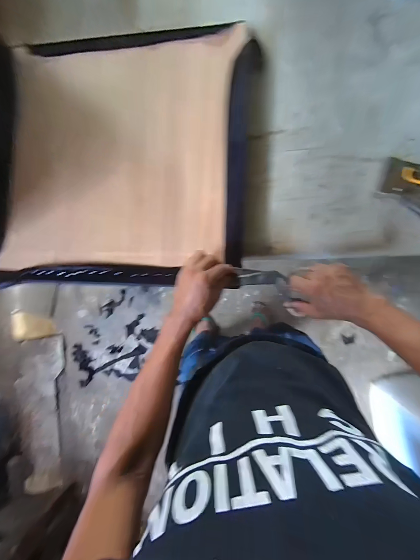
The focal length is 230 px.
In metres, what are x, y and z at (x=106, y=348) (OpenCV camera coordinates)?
(-0.621, 0.410, 1.367)

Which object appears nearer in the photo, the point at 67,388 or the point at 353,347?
the point at 353,347

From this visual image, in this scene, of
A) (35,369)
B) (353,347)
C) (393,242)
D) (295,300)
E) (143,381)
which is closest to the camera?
(143,381)

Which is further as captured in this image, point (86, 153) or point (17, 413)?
point (17, 413)

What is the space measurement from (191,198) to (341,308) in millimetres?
348

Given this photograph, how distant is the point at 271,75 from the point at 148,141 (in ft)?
1.00

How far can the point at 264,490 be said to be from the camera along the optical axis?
0.610 feet

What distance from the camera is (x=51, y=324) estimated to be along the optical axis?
4.737ft

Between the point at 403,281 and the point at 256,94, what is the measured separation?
1.36 meters

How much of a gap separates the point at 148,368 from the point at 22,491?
5.940 ft

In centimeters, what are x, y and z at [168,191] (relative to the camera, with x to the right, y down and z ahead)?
(-8.7, -18.7, 48.4)

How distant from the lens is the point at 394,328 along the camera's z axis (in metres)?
0.33

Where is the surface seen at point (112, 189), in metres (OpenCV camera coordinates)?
(-0.212, -0.198, 0.500)

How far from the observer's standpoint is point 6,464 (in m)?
1.35

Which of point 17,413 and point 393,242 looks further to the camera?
point 17,413

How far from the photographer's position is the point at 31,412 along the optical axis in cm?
138.8

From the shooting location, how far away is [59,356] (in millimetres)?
1394

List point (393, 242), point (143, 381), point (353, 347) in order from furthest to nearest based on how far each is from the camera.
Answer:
1. point (353, 347)
2. point (393, 242)
3. point (143, 381)

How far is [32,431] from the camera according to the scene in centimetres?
139.1

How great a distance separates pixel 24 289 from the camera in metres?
1.45

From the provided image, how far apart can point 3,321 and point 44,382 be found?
1.598 ft

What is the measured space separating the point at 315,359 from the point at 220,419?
0.642 feet

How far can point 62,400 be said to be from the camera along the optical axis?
139.4 centimetres
